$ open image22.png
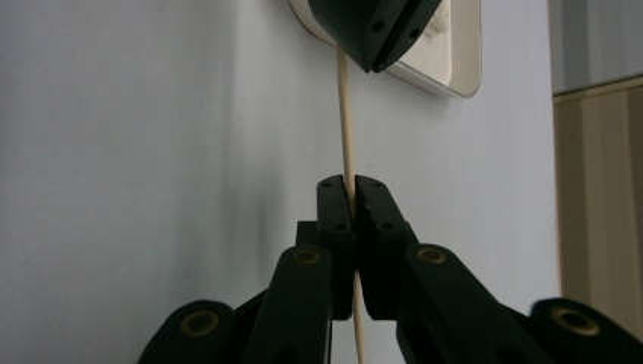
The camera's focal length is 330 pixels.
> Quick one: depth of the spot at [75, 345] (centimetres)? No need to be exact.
8
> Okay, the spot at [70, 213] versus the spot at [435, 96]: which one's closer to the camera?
spot at [70, 213]
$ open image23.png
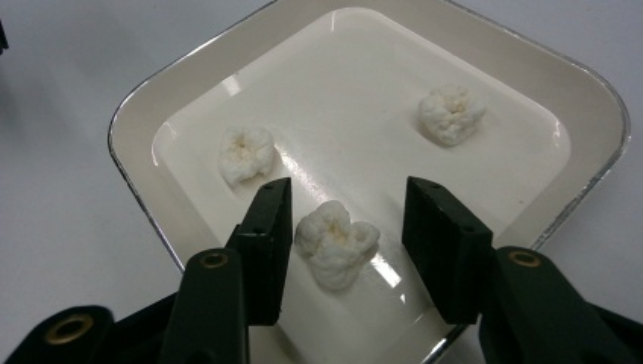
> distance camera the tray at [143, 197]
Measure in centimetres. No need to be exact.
12
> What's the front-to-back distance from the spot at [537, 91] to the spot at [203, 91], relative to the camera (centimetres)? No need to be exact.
3
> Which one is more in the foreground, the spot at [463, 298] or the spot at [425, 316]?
spot at [463, 298]
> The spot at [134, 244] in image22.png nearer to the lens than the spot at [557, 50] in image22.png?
yes
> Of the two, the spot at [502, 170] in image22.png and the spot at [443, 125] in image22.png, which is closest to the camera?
spot at [443, 125] in image22.png
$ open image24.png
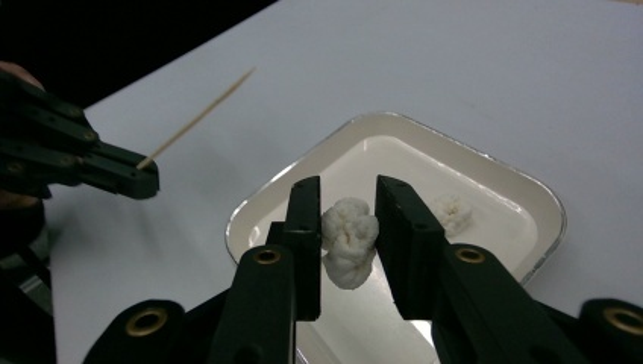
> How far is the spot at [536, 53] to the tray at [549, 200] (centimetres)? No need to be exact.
17
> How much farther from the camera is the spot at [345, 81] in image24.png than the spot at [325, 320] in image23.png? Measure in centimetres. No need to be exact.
22
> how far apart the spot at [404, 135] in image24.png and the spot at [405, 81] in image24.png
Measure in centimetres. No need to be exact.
8
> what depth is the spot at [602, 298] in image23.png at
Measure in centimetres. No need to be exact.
10
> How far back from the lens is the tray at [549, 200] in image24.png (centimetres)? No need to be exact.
17
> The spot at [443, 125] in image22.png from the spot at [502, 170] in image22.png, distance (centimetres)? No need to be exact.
10
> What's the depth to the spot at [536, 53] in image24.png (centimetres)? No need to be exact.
27
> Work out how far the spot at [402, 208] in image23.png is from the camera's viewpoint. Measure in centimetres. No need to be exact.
12
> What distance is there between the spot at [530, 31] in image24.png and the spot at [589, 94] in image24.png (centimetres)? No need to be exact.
10
